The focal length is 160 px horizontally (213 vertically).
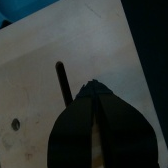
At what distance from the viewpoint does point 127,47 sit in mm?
131

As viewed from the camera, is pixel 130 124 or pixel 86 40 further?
pixel 86 40

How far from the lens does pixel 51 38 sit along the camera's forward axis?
0.134 meters

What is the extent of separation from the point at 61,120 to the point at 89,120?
0.051 ft

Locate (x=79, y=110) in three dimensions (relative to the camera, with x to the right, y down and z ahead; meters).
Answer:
(-0.003, 0.012, 0.097)

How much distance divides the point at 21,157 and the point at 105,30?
0.106 metres

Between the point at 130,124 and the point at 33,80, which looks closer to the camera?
the point at 130,124

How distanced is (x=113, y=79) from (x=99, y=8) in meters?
0.048

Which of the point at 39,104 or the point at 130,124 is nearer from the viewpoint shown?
the point at 130,124

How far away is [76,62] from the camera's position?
13.2 cm

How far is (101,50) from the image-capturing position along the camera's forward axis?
132mm

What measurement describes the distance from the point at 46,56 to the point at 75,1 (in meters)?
0.044

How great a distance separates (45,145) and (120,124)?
0.074 meters

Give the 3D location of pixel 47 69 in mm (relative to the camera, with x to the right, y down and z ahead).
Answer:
(-31, -9, 133)

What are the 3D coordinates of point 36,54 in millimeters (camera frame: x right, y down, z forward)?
(-41, -19, 134)

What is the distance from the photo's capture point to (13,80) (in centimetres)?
13.3

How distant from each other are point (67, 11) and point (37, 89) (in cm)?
5.7

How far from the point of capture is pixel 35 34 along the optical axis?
135 millimetres

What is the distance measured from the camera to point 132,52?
0.131 metres

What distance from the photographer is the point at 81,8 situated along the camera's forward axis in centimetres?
13.4

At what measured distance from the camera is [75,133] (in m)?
0.077
